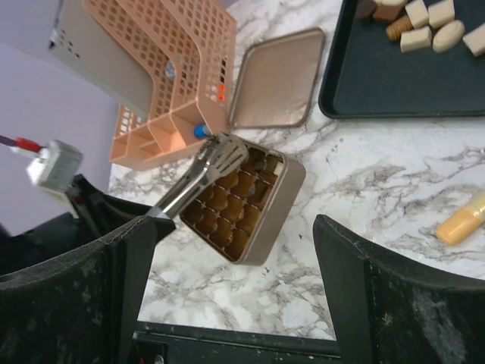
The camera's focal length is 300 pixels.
Horizontal direction for moving the yellow tube at x=468, y=218 to the black tray at x=371, y=80? (left/right)

left

Does the black tray at x=371, y=80 need to move down or up in the image so that it reaches the yellow tube at x=468, y=218?

down

